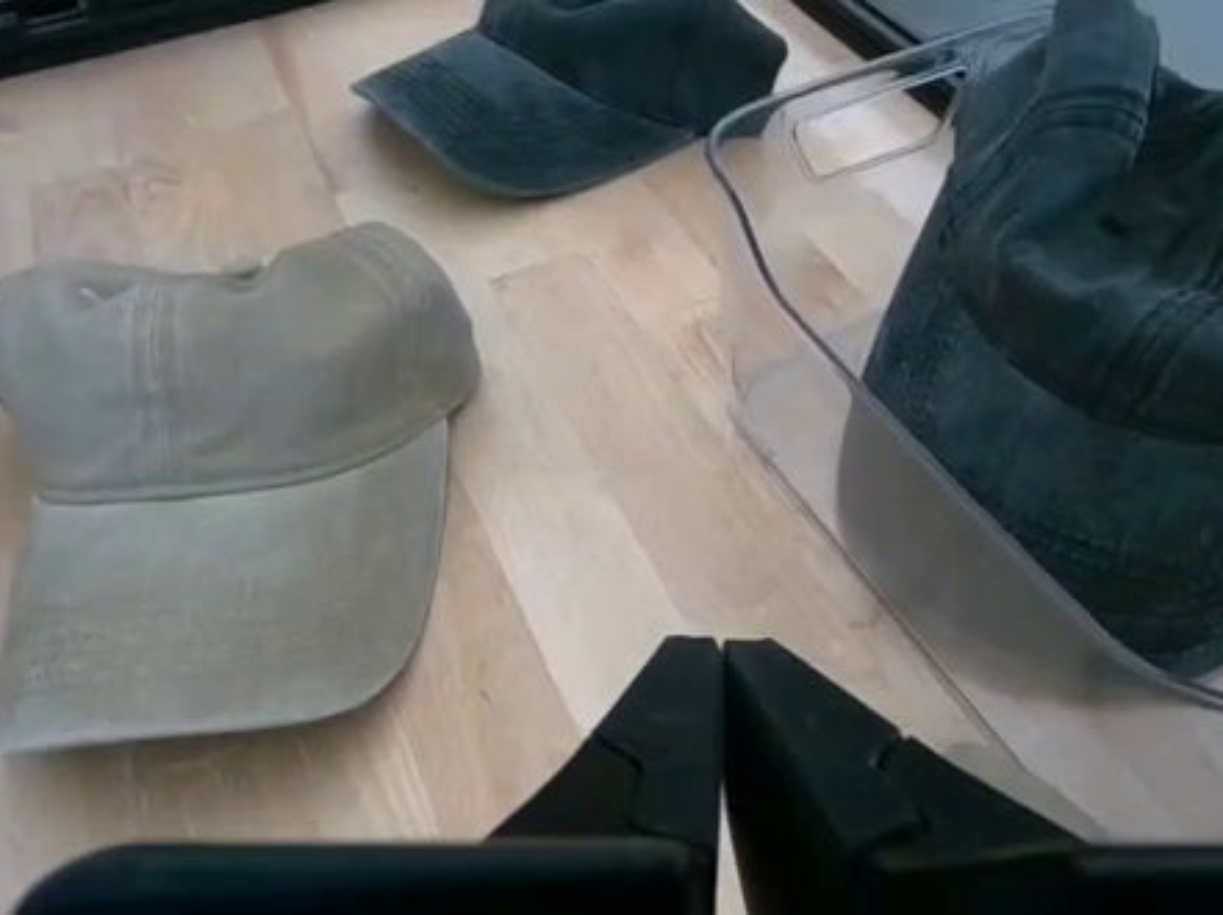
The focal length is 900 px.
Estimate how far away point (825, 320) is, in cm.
37.6
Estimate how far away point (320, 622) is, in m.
0.264
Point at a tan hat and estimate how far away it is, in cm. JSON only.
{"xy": [226, 400], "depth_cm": 26.9}
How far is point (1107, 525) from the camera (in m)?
0.252
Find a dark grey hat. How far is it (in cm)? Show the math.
Location: (553, 98)
Opposite edges: (367, 98), (755, 98)
Span in the image = 755 − 367 = 388 px
Real span ≈ 19.4 cm
Distance from the camera = focal length × real span ÷ span in the image = 900 × 19.4 ÷ 388 = 45.0 cm
